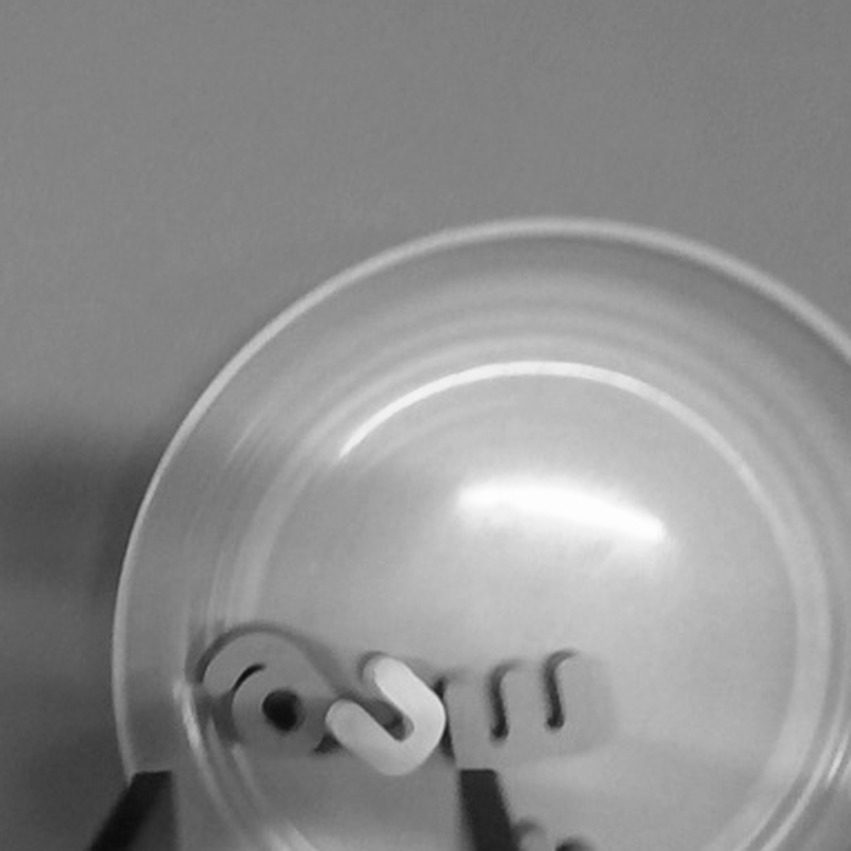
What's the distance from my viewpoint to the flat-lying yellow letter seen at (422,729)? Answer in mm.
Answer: 202 mm
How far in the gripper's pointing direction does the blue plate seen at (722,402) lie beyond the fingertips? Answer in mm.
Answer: 55 mm
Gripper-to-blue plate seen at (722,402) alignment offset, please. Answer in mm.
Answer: 97 mm right, 76 mm up
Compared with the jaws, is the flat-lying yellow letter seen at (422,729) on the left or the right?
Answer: Right
